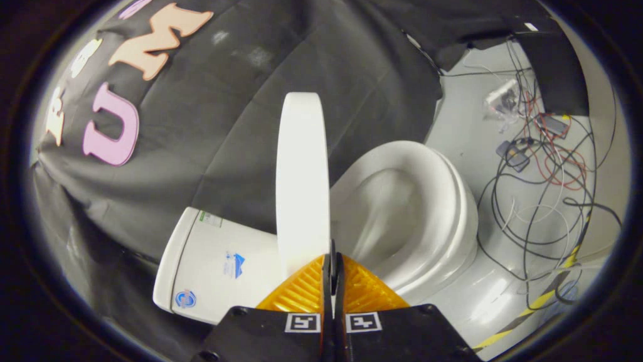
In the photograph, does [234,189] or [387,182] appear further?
[234,189]

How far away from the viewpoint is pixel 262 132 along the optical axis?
2.101 ft

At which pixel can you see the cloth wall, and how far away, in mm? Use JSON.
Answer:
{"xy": [256, 100], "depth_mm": 600}

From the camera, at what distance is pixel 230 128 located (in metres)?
0.602

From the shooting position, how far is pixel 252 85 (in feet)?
1.894

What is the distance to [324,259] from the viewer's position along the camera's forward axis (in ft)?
0.412

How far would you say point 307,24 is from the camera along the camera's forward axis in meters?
0.551

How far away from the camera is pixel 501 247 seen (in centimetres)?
35.6

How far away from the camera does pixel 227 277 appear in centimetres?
35.8

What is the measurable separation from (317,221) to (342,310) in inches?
2.72

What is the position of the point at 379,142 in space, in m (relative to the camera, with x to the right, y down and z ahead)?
(0.227, -0.177, 0.779)

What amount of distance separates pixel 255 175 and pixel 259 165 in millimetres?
39

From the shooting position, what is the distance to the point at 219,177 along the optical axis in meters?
0.639

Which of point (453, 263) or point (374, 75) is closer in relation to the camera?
point (453, 263)

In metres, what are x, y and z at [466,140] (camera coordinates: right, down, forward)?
(0.538, -0.174, 0.616)

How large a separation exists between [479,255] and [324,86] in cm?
78.7

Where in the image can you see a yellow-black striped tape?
(543, 301)

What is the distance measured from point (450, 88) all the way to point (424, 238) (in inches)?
38.37

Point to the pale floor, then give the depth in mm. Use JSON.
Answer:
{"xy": [469, 113], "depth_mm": 641}

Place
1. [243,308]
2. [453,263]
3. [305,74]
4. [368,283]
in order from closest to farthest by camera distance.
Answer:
[243,308] < [368,283] < [453,263] < [305,74]
